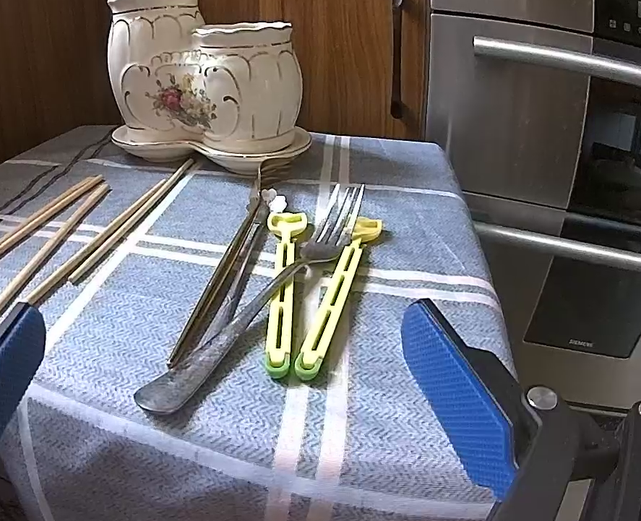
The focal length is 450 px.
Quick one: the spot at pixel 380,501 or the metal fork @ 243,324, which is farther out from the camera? the metal fork @ 243,324
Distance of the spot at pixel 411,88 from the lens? roughly 19.5 inches
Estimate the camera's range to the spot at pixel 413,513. roughly 5.4 inches
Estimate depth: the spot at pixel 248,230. roughly 10.7 inches
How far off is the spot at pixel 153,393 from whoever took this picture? roughly 6.1 inches
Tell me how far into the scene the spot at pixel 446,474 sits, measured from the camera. roughly 5.5 inches
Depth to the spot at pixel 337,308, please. roughly 8.0 inches
